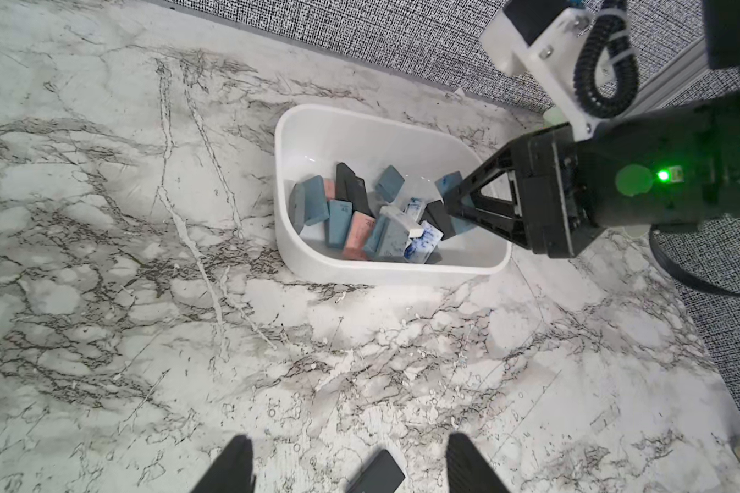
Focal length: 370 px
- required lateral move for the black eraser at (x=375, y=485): Right
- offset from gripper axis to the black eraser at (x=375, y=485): Right: 2.4 cm / down: 19.2 cm
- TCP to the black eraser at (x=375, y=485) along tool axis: 10.9 cm
